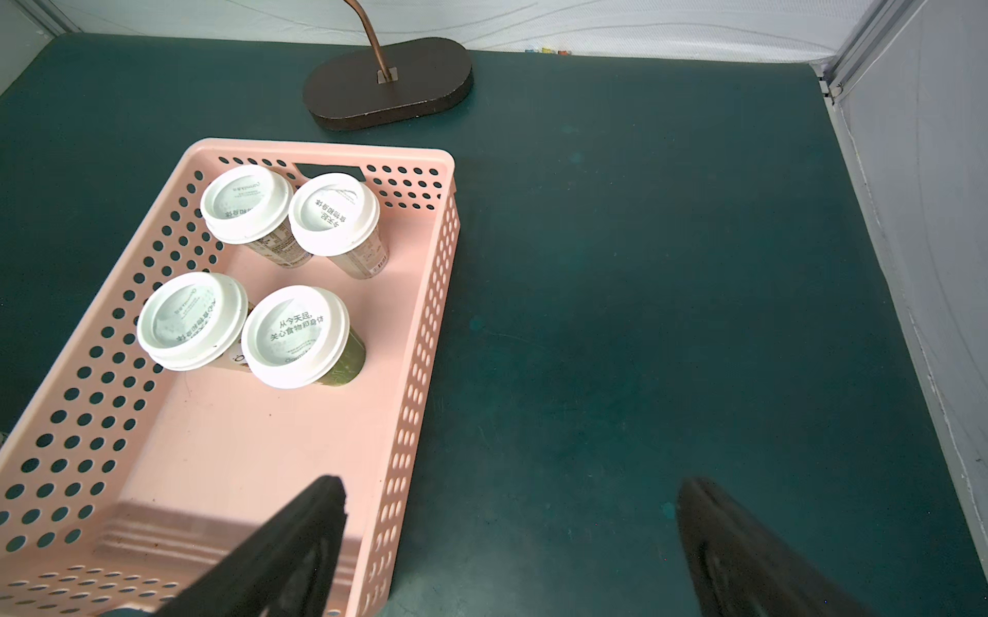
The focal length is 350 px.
Q: Could you work out the 3D offset from the gripper's fingertips to the yogurt lid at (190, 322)? Three numbers please, in inches, along the camera axes: x right, y down, z forward.
A: (-9.5, -1.4, 6.7)
Q: In the camera frame (x right, y down, z forward), what are the coordinates of the white-lidded yogurt cup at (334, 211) if the origin is placed at the point where the gripper's fingertips meet? Use inches.
A: (-5.8, -4.9, 8.1)
